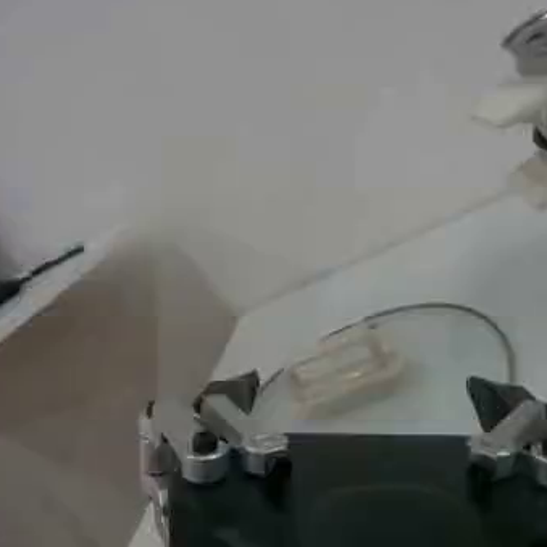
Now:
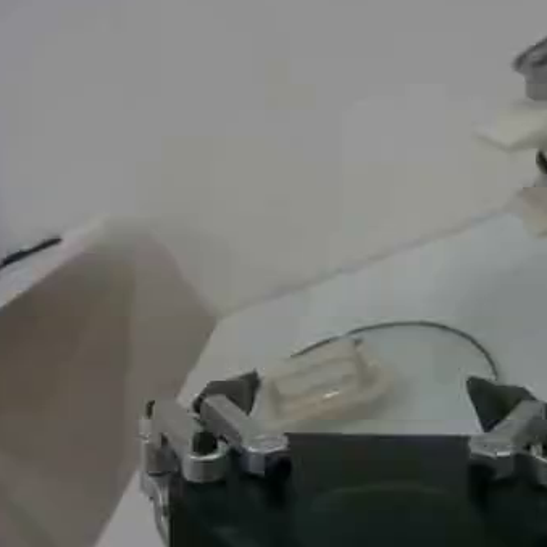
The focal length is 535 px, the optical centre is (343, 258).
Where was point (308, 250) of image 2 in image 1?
[323, 243]
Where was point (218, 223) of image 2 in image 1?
[233, 222]
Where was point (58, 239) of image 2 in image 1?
[82, 248]
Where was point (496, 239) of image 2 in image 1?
[506, 218]
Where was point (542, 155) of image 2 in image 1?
[538, 130]
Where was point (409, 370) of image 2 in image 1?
[424, 350]
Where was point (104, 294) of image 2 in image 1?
[129, 299]
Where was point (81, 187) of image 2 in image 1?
[100, 197]
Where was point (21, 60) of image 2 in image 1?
[35, 79]
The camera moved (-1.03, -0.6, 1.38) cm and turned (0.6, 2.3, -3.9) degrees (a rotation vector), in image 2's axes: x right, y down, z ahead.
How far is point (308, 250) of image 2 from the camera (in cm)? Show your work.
Match in image 1: (323, 243)
Lens distortion: small
Without the rotation = (323, 243) rotated by (-0.6, -2.3, 3.9) degrees = (302, 247)
Parallax in x = 302 − 308 = -6 px, too small to triangulate
Estimated depth ≈ 75.9 cm
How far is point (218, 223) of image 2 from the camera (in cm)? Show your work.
Match in image 1: (233, 222)
Lens distortion: small
Without the rotation = (233, 222) rotated by (-0.6, -2.3, 3.9) degrees = (213, 219)
Parallax in x = 213 − 218 = -5 px, too small to triangulate
Estimated depth ≈ 76.5 cm
